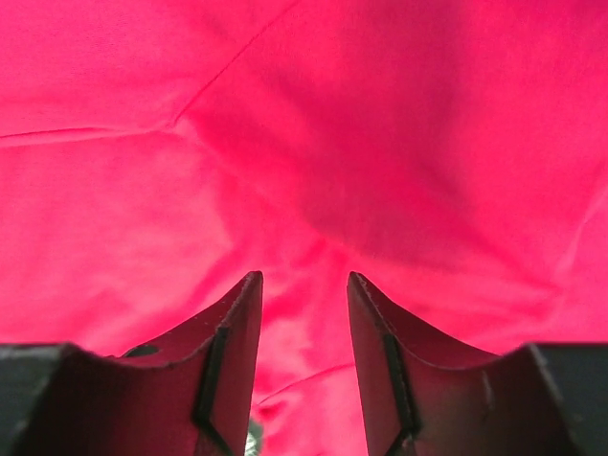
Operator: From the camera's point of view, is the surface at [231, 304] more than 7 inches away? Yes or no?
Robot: No
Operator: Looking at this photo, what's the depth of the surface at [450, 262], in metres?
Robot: 0.173
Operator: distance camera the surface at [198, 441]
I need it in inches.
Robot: 2.7
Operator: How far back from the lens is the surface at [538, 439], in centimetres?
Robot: 3.3
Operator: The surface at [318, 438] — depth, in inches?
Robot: 9.8
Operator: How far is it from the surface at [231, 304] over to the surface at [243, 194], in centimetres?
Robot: 7.5
